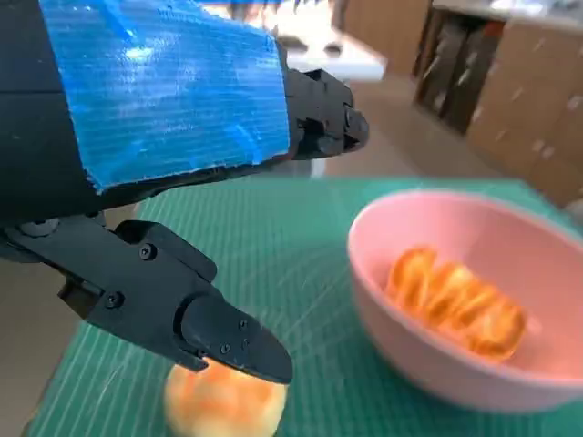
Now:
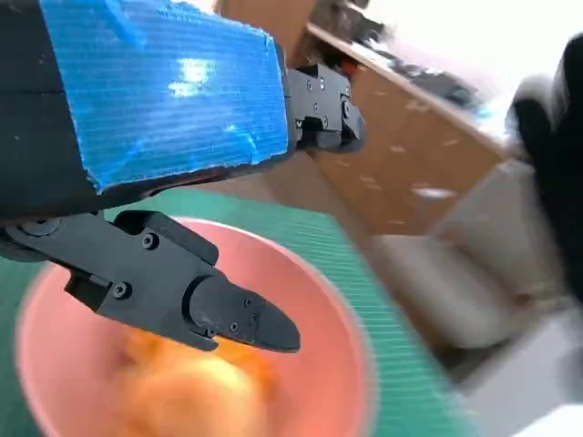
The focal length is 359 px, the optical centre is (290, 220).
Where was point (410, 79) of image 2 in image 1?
[579, 15]
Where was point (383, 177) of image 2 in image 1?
[558, 140]
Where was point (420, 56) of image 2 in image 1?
out of view
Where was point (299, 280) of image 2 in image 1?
[528, 236]
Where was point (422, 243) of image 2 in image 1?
out of view
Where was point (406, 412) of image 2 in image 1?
out of view
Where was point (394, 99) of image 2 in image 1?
[559, 46]
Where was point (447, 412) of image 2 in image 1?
out of view
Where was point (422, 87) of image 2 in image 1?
out of view
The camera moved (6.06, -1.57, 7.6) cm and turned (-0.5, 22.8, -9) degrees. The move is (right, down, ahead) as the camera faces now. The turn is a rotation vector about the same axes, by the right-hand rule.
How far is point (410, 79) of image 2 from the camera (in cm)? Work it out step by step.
Match in image 1: (579, 15)
Lens distortion: small
With the camera's turn undone = (579, 15) rotated by (0.5, -22.8, 9) degrees = (415, 81)
Parallax in x = 415 - 410 = 5 px, too small to triangulate
Depth ~ 210.0 cm
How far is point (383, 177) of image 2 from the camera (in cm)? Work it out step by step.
Match in image 1: (558, 140)
Lens distortion: small
With the camera's turn undone = (558, 140) rotated by (0.5, -22.8, 9) degrees = (387, 177)
Parallax in x = 387 - 383 = 4 px, too small to triangulate
Depth ~ 208.1 cm
